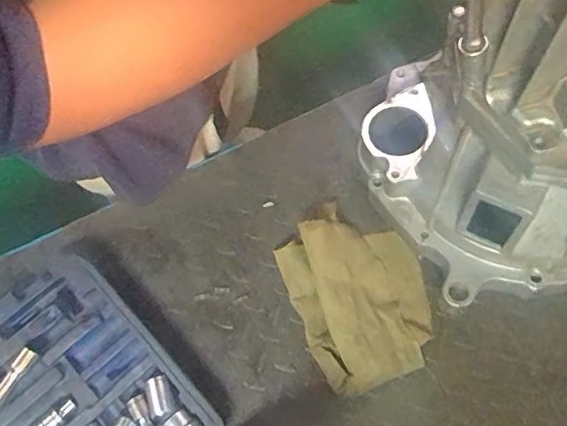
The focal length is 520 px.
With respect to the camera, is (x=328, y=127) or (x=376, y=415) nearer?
(x=376, y=415)

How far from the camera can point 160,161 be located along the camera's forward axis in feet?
1.738

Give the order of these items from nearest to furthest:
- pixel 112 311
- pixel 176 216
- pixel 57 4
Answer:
pixel 57 4 < pixel 112 311 < pixel 176 216

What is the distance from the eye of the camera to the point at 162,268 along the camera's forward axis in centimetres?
62.0

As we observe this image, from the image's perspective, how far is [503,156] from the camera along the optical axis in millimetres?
445

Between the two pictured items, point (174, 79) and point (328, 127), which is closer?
point (174, 79)

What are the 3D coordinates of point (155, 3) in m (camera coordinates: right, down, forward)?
(-0.065, -0.106, 0.268)

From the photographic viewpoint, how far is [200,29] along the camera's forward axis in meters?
0.274

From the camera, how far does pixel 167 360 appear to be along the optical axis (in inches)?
21.84

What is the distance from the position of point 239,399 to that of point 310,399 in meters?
0.079

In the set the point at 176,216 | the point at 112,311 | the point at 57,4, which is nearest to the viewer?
the point at 57,4

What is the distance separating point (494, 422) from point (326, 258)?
10.19 inches

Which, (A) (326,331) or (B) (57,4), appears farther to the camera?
(A) (326,331)

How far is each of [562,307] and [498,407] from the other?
0.470 feet

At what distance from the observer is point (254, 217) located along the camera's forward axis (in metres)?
0.644

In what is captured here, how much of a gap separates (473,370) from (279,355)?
22.1 cm

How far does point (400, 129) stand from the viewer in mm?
584

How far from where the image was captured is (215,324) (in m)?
0.602

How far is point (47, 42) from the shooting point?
0.855ft

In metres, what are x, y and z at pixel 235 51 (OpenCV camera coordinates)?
(-0.025, -0.085, 0.278)

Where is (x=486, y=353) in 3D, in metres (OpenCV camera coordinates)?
(0.234, 0.162, 0.598)

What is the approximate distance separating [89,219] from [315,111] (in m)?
0.316

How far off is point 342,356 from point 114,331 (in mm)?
246
